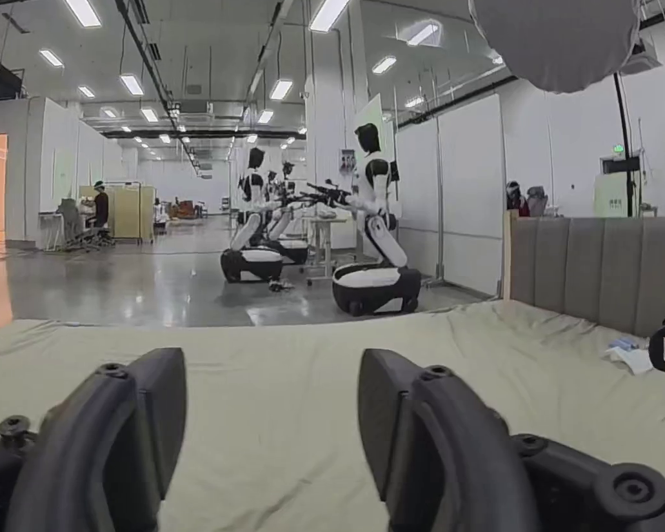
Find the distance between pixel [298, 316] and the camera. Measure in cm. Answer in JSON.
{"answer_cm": 303.5}
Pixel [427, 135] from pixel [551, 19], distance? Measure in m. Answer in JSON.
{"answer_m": 2.822}
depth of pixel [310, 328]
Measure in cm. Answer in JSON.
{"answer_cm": 123.5}
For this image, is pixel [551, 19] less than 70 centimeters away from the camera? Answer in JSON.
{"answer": false}
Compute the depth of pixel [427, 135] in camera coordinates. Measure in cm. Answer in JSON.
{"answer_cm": 389.7}
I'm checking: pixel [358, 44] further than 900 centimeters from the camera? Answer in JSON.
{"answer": false}
